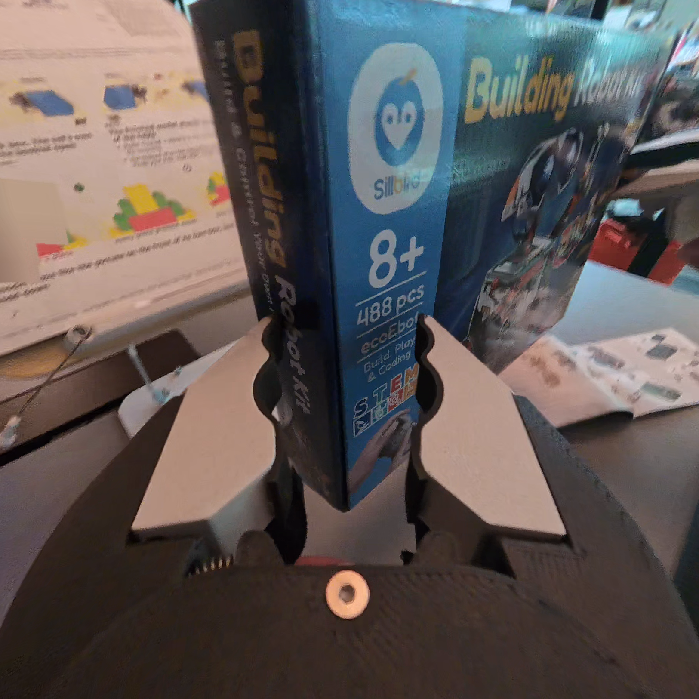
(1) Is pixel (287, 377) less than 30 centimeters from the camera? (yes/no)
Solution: yes
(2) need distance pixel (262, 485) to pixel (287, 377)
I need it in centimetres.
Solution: 9.3 centimeters
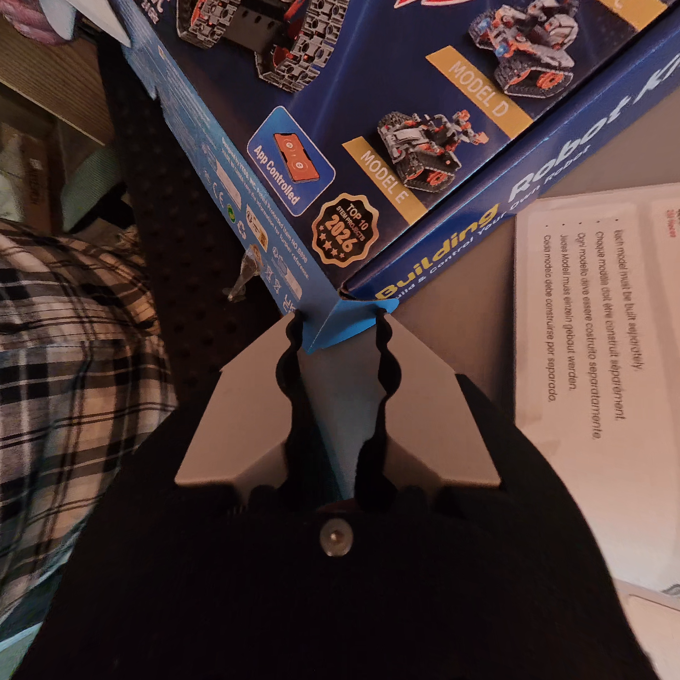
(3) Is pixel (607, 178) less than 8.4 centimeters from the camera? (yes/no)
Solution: no
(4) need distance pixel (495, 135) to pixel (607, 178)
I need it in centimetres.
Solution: 7.6 centimeters
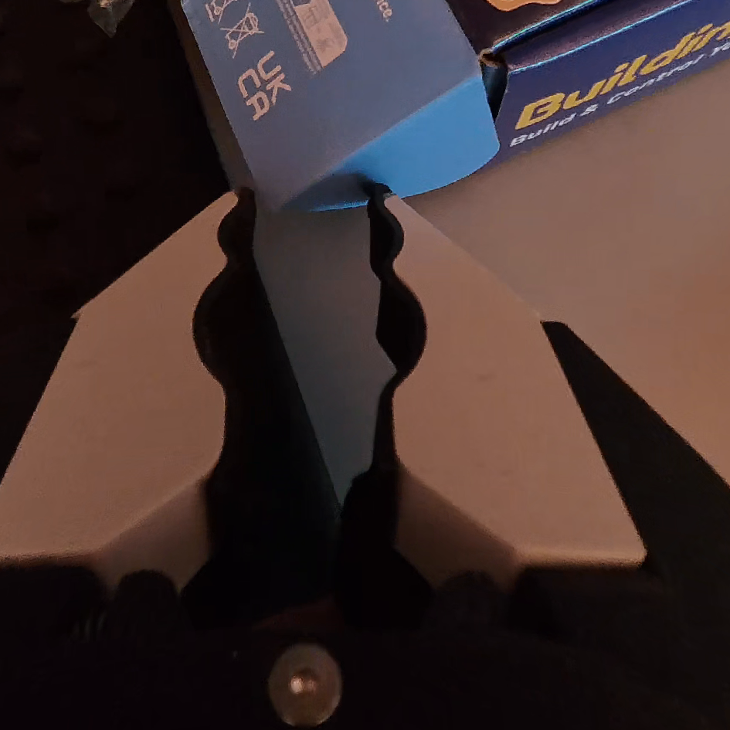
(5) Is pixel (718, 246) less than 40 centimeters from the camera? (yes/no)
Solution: yes
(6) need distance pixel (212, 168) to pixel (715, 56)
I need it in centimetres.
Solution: 13.7 centimeters
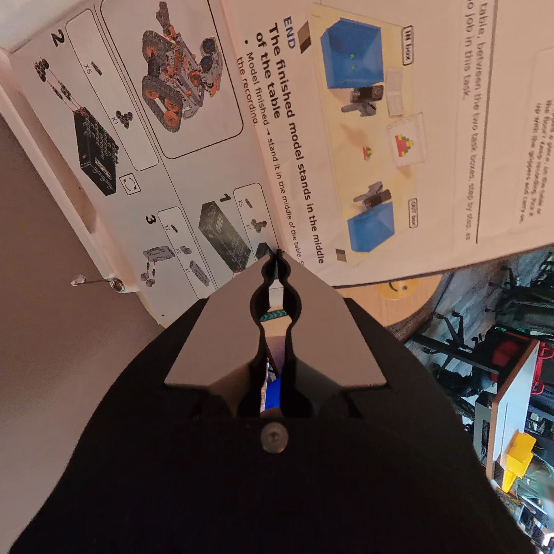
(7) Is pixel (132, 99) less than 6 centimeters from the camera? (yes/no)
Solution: no
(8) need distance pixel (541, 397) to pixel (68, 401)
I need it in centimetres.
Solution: 470.7 centimeters
